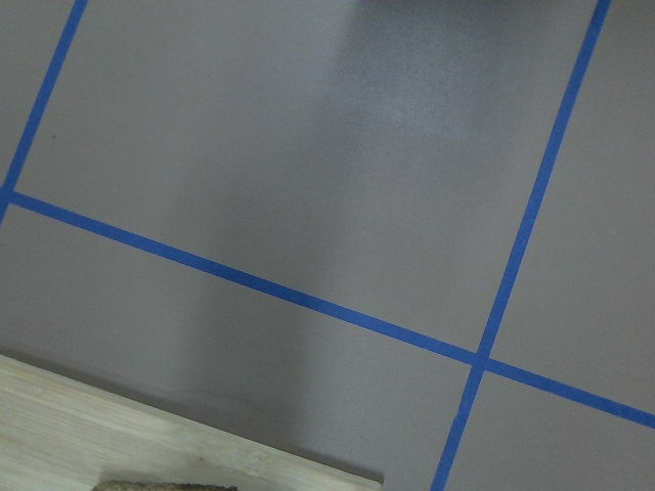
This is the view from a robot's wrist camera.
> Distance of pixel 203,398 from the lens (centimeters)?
It's 37.1 cm away.
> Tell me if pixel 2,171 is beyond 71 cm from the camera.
no
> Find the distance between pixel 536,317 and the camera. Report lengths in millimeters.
I'd estimate 372 mm.
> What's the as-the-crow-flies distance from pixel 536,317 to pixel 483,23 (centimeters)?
Best guess: 24.1 cm.
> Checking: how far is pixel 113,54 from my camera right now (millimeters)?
385 mm, roughly.
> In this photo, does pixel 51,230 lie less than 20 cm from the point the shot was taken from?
no
